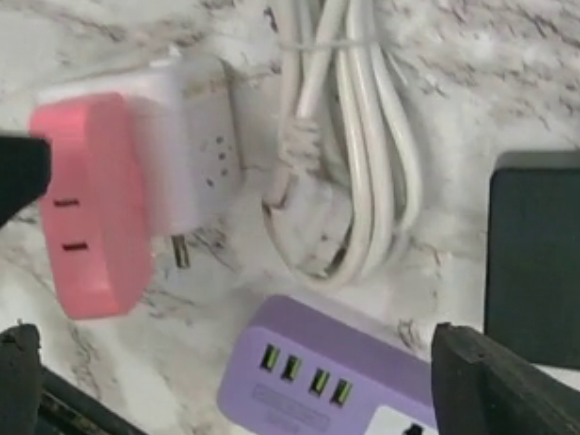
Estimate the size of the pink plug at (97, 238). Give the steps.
Actual size ≈ 6.3 cm
Endpoints: (80, 98), (107, 315)
Size in the image = sqrt((107 - 80)^2 + (315 - 98)^2) = 219 px
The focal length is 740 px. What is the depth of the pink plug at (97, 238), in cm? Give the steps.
Depth = focal length * actual size / size in the image = 740 * 6.3 / 219 = 21.3 cm
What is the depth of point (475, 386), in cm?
11.7
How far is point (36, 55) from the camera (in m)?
0.320
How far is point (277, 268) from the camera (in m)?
0.316
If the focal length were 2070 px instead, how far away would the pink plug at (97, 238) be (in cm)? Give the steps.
Depth = focal length * actual size / size in the image = 2070 * 6.3 / 219 = 59.5 cm
